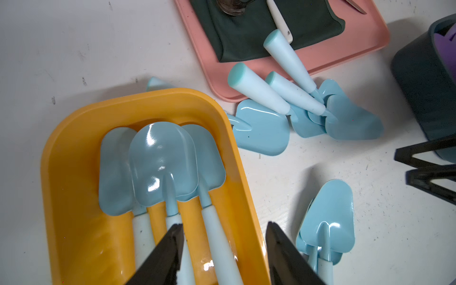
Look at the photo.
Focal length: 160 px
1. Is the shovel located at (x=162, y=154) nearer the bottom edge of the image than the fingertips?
no
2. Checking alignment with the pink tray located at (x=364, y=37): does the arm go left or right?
right
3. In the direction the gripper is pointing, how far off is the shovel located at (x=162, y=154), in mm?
84 millimetres
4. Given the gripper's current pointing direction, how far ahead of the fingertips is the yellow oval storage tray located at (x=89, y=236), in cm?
3.5 centimetres
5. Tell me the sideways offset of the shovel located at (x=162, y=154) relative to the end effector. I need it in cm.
6.8 centimetres to the left
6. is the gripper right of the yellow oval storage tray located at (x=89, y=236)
yes
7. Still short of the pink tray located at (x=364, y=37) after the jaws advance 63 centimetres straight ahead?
no
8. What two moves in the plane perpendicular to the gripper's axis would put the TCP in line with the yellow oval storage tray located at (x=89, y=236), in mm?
130 millimetres to the left, 60 millimetres down
